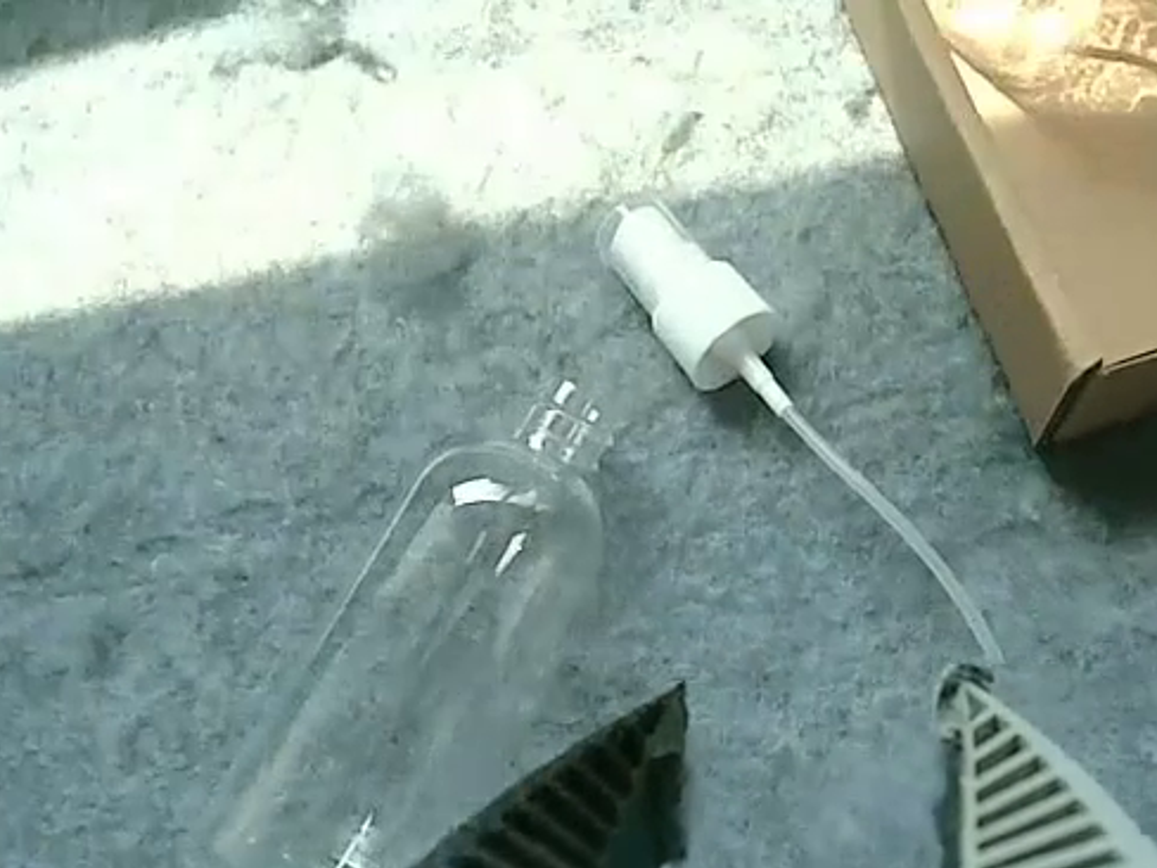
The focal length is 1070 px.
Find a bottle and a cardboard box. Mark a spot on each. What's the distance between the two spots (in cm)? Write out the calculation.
Bottle: pixel (394, 736), depth ~ 23.0 cm
Cardboard box: pixel (1153, 243), depth ~ 23.1 cm
Difference across the image ~ 19.4 cm
Depth difference = 23.1 - 23.0 = 0.1 cm
Total distance = sqrt(difference across the image**2 + depth difference**2) = sqrt(19.4**2 + 0.1**2) = 19.4 cm
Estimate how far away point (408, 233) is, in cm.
25.1
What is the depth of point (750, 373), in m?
0.23
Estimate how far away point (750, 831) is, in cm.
21.7
